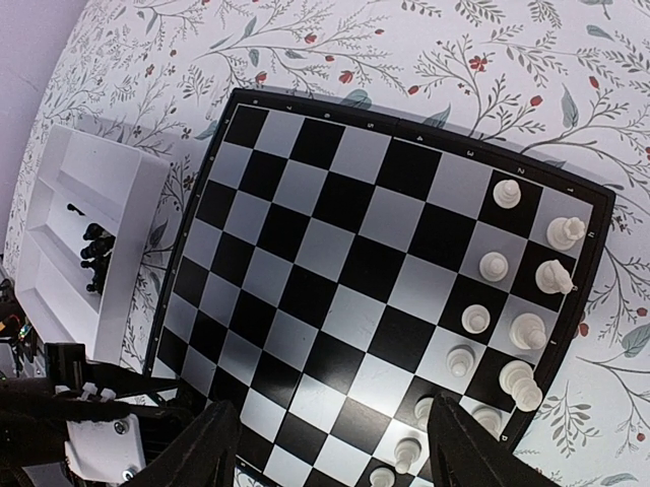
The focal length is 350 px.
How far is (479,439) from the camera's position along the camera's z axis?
66 mm

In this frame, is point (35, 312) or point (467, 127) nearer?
point (467, 127)

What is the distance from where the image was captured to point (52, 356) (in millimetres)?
166

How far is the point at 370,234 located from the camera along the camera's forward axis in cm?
20.3

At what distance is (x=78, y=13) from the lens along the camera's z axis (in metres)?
0.486

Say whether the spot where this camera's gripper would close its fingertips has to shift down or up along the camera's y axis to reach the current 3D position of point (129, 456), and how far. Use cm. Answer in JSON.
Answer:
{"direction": "down", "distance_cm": 4.8}

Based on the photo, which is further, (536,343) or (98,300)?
(98,300)

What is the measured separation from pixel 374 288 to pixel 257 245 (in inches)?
3.34

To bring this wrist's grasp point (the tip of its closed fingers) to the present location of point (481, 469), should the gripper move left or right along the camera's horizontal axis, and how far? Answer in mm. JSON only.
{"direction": "right", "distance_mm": 33}

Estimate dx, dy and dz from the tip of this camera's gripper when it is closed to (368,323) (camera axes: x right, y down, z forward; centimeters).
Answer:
(2.3, -0.4, 10.5)

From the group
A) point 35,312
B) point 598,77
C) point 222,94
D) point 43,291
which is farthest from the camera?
point 43,291

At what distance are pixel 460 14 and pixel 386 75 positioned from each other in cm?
7.9

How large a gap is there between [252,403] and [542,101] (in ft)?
0.934

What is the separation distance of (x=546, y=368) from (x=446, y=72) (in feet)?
0.649

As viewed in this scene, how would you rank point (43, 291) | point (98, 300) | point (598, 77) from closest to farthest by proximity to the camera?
1. point (598, 77)
2. point (98, 300)
3. point (43, 291)

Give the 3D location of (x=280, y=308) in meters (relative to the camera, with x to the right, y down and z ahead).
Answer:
(-0.030, 0.044, 0.220)

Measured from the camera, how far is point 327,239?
21.3 cm

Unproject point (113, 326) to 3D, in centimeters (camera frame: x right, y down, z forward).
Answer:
(-20.8, 8.3, 28.8)

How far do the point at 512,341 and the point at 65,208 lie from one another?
0.507m

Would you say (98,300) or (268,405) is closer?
(268,405)

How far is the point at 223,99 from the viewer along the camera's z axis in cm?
27.9

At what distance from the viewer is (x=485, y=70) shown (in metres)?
0.199

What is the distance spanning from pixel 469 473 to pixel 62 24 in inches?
35.46

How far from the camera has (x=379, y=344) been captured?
19.4cm

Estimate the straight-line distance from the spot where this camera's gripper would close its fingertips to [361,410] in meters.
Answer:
0.115

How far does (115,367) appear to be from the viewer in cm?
18.3

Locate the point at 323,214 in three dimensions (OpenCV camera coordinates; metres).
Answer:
(-0.002, -0.017, 0.216)
